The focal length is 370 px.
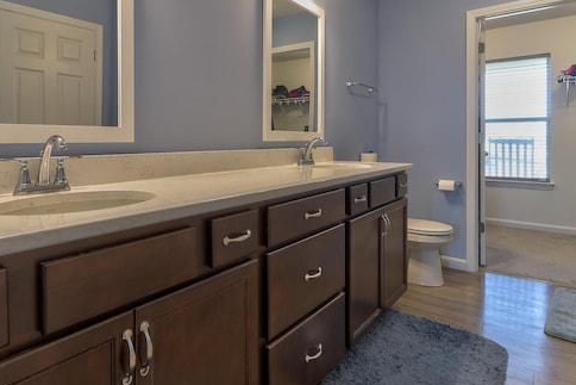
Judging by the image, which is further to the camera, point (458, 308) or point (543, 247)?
point (543, 247)

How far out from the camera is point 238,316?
3.47ft

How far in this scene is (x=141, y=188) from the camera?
3.74 ft

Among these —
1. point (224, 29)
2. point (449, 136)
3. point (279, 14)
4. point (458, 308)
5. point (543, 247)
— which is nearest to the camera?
point (224, 29)

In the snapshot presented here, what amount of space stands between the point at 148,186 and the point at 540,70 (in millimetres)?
4588

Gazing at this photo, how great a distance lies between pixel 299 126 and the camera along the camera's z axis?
7.52ft

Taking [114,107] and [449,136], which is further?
[449,136]

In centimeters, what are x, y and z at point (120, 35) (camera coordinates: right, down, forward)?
(-61, -57, 127)

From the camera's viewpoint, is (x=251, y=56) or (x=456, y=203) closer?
(x=251, y=56)

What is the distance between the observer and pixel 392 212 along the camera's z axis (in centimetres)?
210

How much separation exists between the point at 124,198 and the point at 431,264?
7.62 ft

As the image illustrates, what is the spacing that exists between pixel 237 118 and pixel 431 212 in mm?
2074

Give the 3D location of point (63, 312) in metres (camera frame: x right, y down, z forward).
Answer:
(-0.40, 0.21, 0.64)

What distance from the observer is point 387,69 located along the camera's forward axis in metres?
3.31

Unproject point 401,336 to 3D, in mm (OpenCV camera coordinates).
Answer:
(581, 742, 2043)

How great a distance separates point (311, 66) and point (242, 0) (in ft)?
2.29

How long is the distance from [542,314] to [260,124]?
2.01 m

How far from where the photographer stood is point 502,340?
6.77ft

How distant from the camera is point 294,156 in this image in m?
2.21

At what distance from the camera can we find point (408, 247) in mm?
2730

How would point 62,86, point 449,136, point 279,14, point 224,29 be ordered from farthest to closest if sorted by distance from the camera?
1. point 449,136
2. point 279,14
3. point 224,29
4. point 62,86

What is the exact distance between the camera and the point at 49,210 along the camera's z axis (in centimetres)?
100

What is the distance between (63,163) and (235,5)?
44.9 inches
